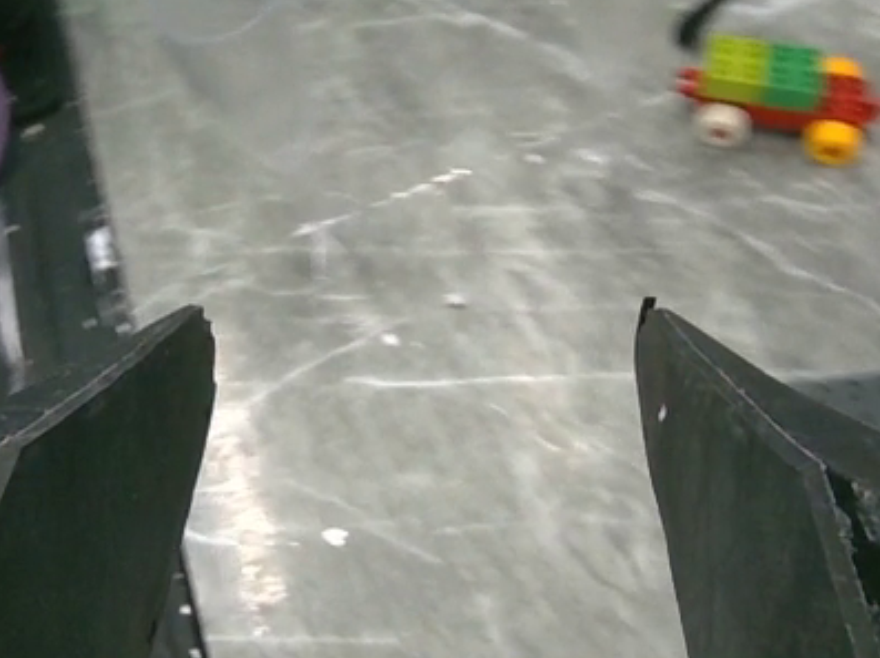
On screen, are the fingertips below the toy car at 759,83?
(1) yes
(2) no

(1)

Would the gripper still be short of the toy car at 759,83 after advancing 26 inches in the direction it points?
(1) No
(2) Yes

(1)

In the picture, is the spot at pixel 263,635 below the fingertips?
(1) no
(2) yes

(2)

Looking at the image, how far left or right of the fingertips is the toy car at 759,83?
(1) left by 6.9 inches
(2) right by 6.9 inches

(2)

